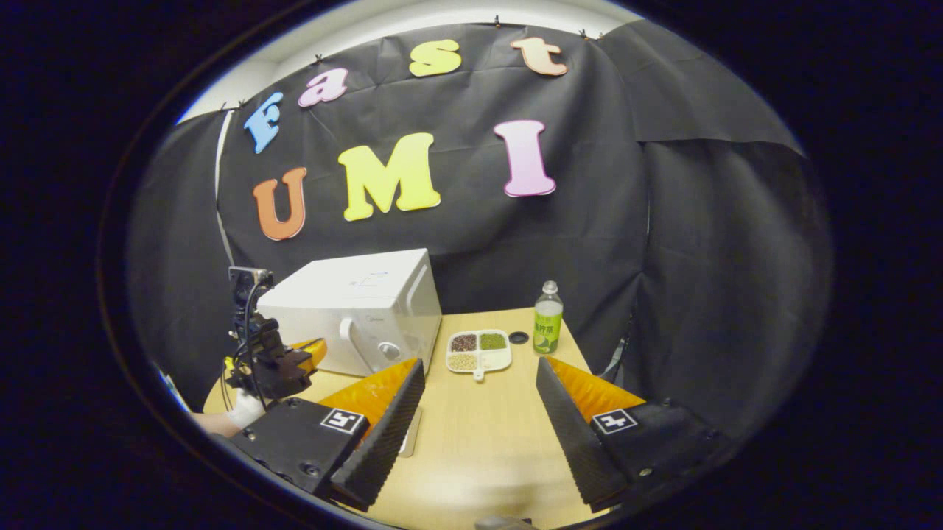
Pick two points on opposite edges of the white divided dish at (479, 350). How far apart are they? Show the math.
Physical span ≈ 16.3 cm
Edge pixels: (445, 356), (512, 353)
Apparent span = sqrt((512 - 445)^2 + (356 - 353)^2) = 67 px
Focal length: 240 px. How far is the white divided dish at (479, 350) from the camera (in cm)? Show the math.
Depth = focal length * physical span / apparent span = 240 * 16.3 / 67 = 58.4 cm
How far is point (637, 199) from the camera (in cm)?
65.1
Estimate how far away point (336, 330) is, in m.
0.404
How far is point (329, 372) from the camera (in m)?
0.494
